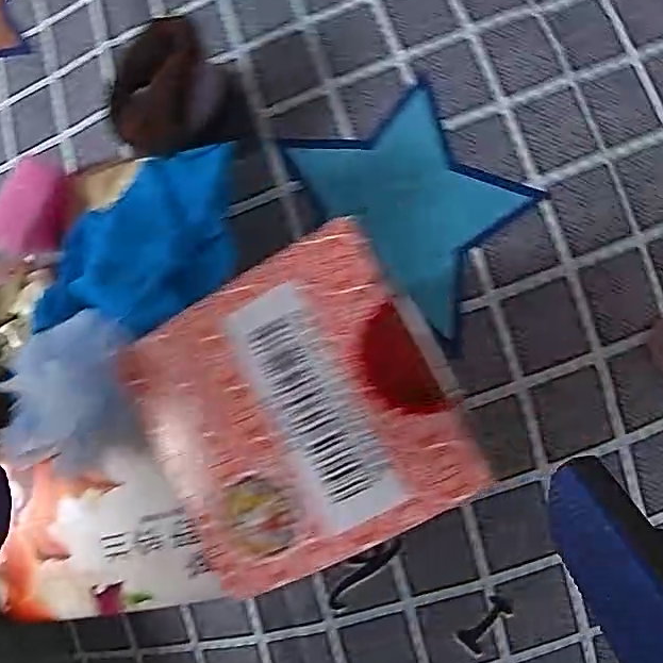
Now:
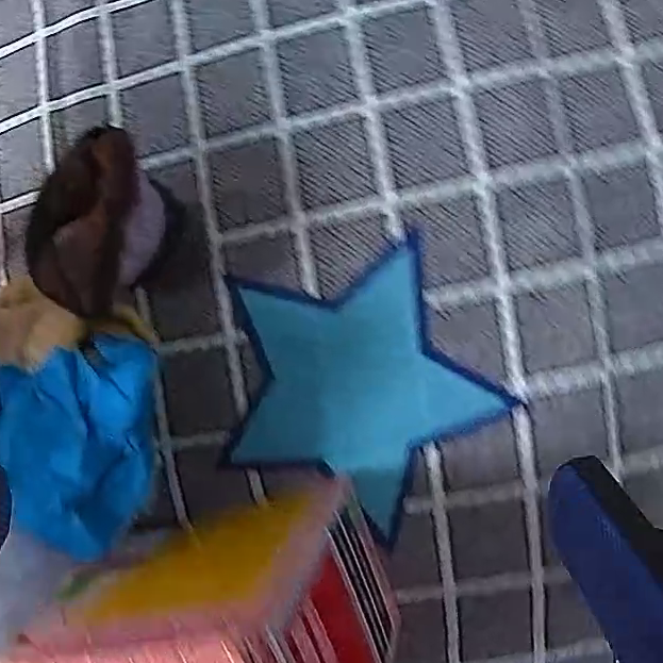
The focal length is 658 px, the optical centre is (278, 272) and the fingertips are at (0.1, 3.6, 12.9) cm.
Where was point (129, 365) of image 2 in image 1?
[211, 156]
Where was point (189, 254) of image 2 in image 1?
[242, 126]
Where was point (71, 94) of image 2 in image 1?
[126, 31]
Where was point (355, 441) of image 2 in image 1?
[407, 257]
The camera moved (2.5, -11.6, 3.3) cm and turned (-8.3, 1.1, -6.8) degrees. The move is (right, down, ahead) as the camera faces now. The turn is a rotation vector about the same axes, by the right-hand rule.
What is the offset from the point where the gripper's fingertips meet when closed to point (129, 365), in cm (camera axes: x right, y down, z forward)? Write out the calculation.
Same point in image 1: (211, 156)
Lens distortion: small
With the camera's turn undone = (211, 156) rotated by (8.3, -1.1, 6.8) degrees = (216, 46)
Parallax in y = 46 - 365 = -319 px
Pixels from centre = 46 - 272 = -226 px
Depth = (focal length * move down - pixels from centre * move ahead) / parallax = (658 * (-11.6) - (-226) * 3.3) / (-319) = (-7632.8 - (-745.8)) / (-319) = -6887 / (-319) = 21.6 cm
Right of the camera = (x - centre x) * depth / focal length = (129 - 278) * 21.6 / 658 = -4.9 cm
Down from the camera = (y - centre y) * depth / focal length = (365 - 272) * 21.6 / 658 = 3.1 cm
From the fingertips = (right, down, depth) - fingertips = (-4.9, 3.1, 21.6) - (0.1, 3.6, 12.9) = (-5.0, -0.5, 8.7) cm
If I closed now, would that point be between the fingertips? no
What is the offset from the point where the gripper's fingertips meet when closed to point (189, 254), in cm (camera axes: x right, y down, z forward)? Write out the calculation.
Same point in image 1: (242, 126)
Lens distortion: small
With the camera's turn undone = (242, 126) rotated by (8.3, -1.1, 6.8) degrees = (252, 18)
Parallax in y = 18 - 254 = -236 px
Pixels from centre = 18 - 272 = -254 px
Depth = (focal length * move down - pixels from centre * move ahead) / parallax = (658 * (-11.6) - (-254) * 3.3) / (-236) = (-7632.8 - (-838.2)) / (-236) = -6794.6 / (-236) = 28.8 cm
Right of the camera = (x - centre x) * depth / focal length = (189 - 278) * 28.8 / 658 = -3.9 cm
Down from the camera = (y - centre y) * depth / focal length = (254 - 272) * 28.8 / 658 = -0.8 cm
From the fingertips = (right, down, depth) - fingertips = (-3.9, -0.8, 28.8) - (0.1, 3.6, 12.9) = (-4.0, -4.4, 15.9) cm
If I closed now, would that point be between the fingertips? no
